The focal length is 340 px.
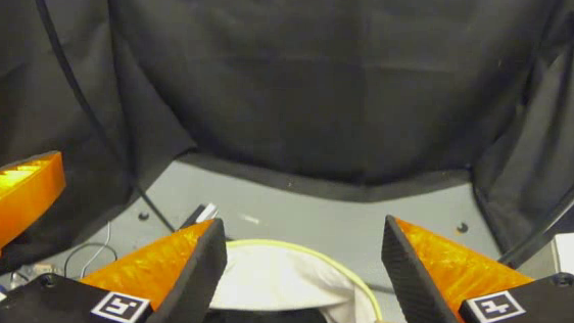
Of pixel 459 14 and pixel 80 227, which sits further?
pixel 80 227

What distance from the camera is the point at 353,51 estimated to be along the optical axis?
32.11 inches

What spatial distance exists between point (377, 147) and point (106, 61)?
94.6 cm

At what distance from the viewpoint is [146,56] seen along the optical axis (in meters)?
0.976

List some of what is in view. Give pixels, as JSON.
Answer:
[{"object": "round laundry hamper", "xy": [354, 294]}]

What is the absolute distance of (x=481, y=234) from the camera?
97.6 cm

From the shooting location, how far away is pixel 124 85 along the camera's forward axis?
1.013 m

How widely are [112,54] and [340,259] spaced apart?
104.5 cm

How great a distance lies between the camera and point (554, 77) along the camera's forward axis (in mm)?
725

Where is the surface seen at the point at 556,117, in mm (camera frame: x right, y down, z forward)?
(841, -98, 766)

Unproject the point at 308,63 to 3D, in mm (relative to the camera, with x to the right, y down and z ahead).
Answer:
(61, -305, 867)

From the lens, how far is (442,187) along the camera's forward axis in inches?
43.17

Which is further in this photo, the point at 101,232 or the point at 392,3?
the point at 101,232

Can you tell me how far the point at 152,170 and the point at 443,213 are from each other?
109.0cm

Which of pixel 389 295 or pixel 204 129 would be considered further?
pixel 204 129

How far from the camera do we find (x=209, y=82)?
977 mm

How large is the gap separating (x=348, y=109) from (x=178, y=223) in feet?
2.371

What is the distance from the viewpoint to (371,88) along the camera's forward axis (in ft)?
2.872
